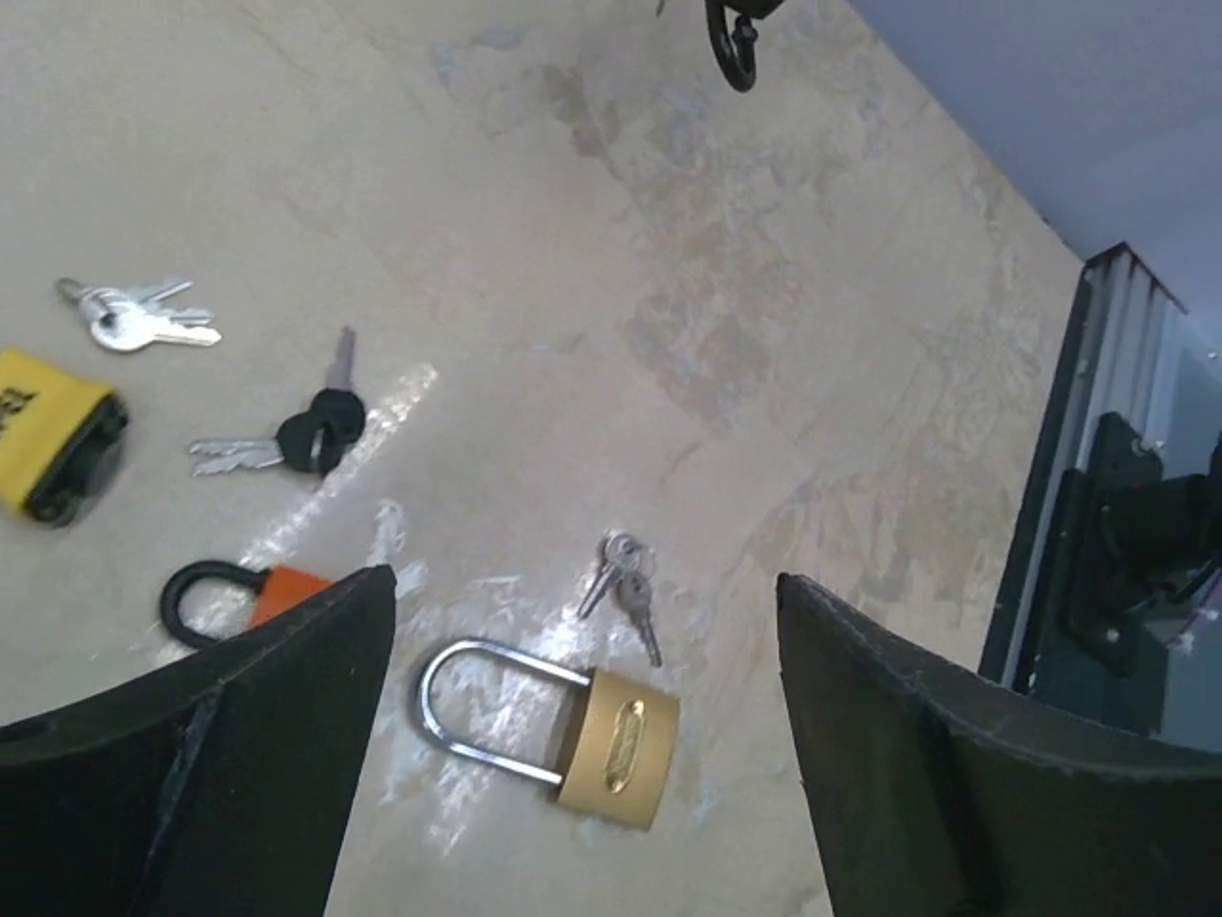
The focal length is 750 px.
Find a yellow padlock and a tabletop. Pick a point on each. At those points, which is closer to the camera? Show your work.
Yellow padlock: pixel (41, 432), depth: about 23.4 cm
Tabletop: pixel (766, 287), depth: about 44.5 cm
Compare the depths: 23.4 < 44.5
Closer to the camera: yellow padlock
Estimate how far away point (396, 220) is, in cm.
34.2
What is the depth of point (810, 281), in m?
0.47
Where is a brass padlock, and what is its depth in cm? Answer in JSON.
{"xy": [617, 746], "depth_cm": 31.1}
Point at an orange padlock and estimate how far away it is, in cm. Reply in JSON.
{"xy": [277, 589], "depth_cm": 26.3}
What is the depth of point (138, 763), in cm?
6.8
